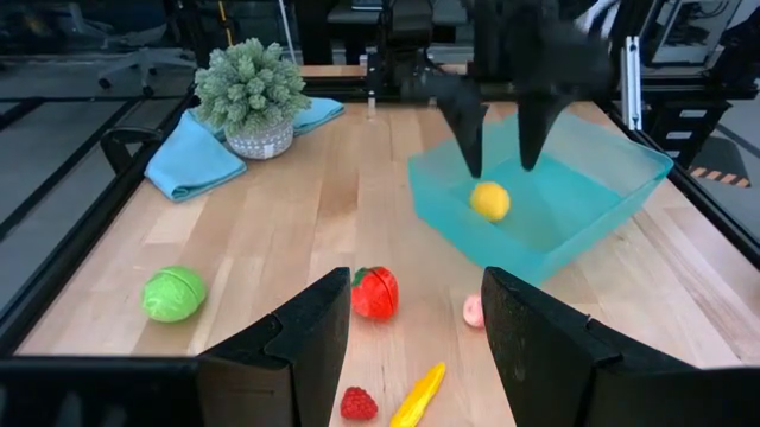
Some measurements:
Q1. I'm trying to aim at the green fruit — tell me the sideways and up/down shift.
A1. Move 19.3 cm to the left and 11.8 cm down.

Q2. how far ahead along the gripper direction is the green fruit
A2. Around 19.4 cm forward.

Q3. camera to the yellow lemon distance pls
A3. The camera is 42.7 cm from the yellow lemon.

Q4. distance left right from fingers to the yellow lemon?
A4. Close to 10.7 cm to the right.

